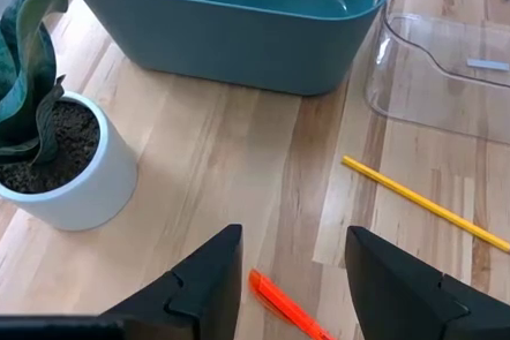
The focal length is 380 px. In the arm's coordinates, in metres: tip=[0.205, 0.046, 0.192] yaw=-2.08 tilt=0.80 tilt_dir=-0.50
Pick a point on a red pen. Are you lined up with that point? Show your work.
Red pen: at (312, 329)
Going straight down, the gripper lands at: (283, 316)
Error right in the image: about 0.022 m
Error up in the image: about -0.009 m
Image right, in the arm's axes = (cos(yaw), sin(yaw)) = (cos(-2.08), sin(-2.08)) = (-0.487, -0.873)
Image up, in the arm's axes = (-sin(yaw), cos(yaw)) = (0.873, -0.487)
Move = error right * image right + error up * image up = 0.022 * (-0.487, -0.873) + (-0.009) * (0.873, -0.487) = (-0.019, -0.015) m
Target = tip + move = (0.205, 0.046) + (-0.019, -0.015) = (0.186, 0.031) m
Length of the move = sqrt((-0.019)^2 + (-0.015)^2) = 0.024 m
Lined up (within 0.02 m)? 0.024 >= 0.02, so no
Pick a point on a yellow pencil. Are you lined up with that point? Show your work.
Yellow pencil: at (426, 204)
Going straight down, the gripper lands at: (283, 316)
Error right in the image: about 0.130 m
Error up in the image: about 0.093 m
Image right, in the arm's axes = (cos(yaw), sin(yaw)) = (cos(-2.08), sin(-2.08)) = (-0.487, -0.873)
Image up, in the arm's axes = (-sin(yaw), cos(yaw)) = (0.873, -0.487)
Move = error right * image right + error up * image up = 0.130 * (-0.487, -0.873) + 0.093 * (0.873, -0.487) = (0.018, -0.159) m
Target = tip + move = (0.205, 0.046) + (0.018, -0.159) = (0.223, -0.113) m
Length of the move = sqrt(0.018^2 + (-0.159)^2) = 0.160 m
Lined up (within 0.02 m)? 0.160 >= 0.02, so no
